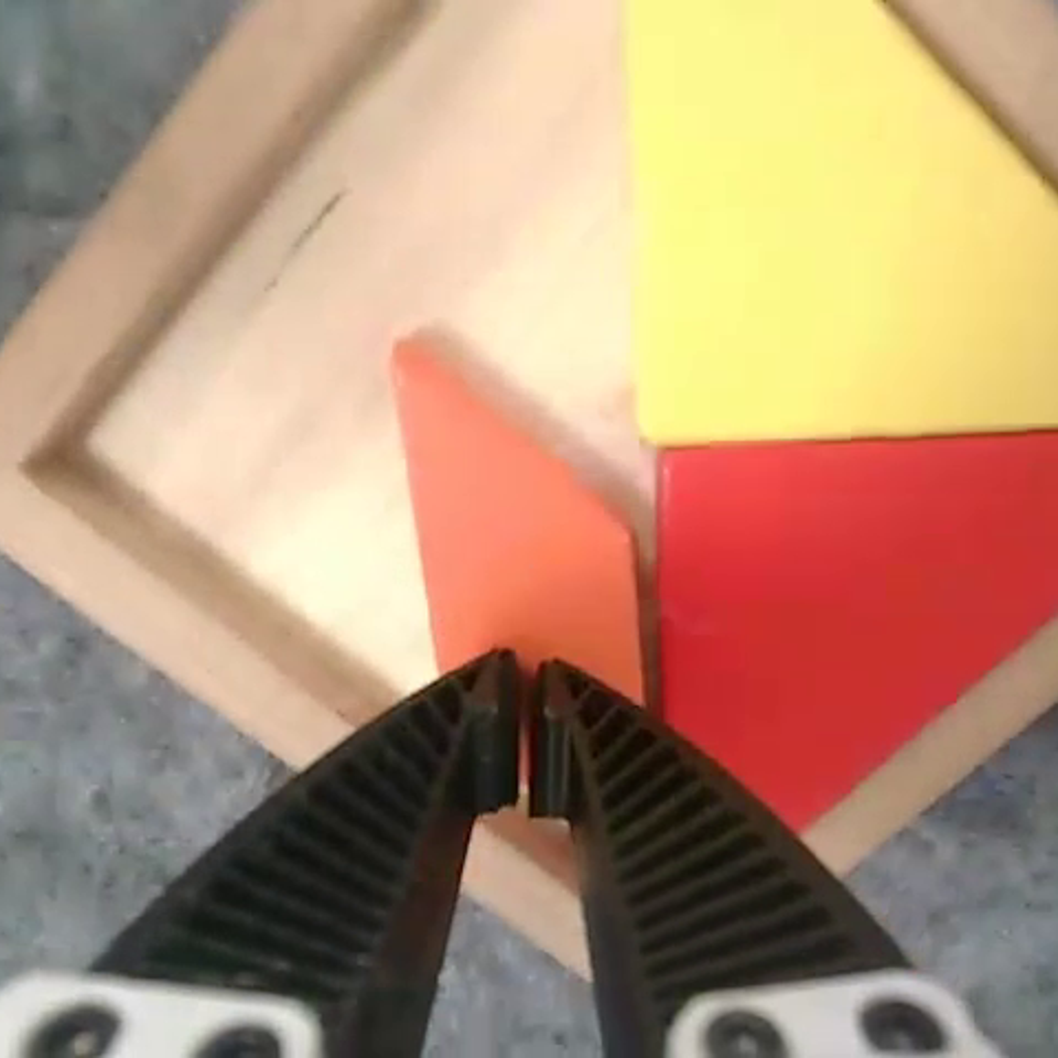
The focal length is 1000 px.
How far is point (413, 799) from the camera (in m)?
0.099
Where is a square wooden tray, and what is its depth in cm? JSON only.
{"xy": [375, 170], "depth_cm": 11.3}
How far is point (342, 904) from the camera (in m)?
0.086
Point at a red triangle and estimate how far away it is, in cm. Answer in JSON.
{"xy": [845, 583], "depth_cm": 12.0}
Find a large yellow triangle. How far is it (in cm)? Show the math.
Pixel: (860, 265)
Endpoints: (930, 55), (939, 432)
Apparent size = sqrt((939 - 930)^2 + (432 - 55)^2) = 377 px
Real size: about 4.0 cm
Depth = focal length * real size / apparent size = 1000 * 4.0 / 377 = 10.6 cm
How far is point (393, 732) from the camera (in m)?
0.106
